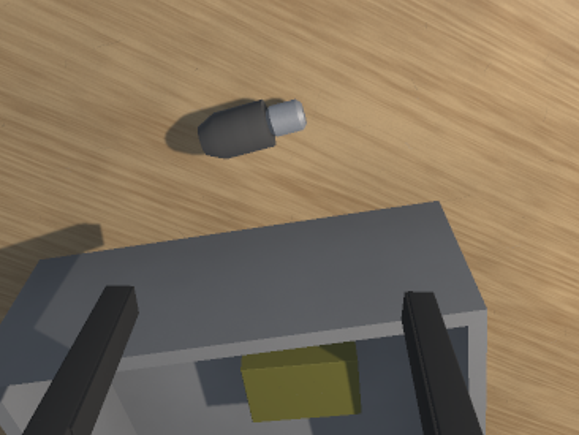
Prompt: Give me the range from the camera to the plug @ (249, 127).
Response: 8.1 in, roughly.

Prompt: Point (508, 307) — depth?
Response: Approximately 11.0 in.

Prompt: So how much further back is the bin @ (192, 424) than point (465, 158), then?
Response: About 3.5 in further away.

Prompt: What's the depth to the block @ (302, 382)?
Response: I'd say 10.5 in.

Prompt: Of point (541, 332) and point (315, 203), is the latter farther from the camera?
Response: No

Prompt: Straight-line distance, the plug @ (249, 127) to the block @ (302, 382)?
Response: Just about 5.1 in.

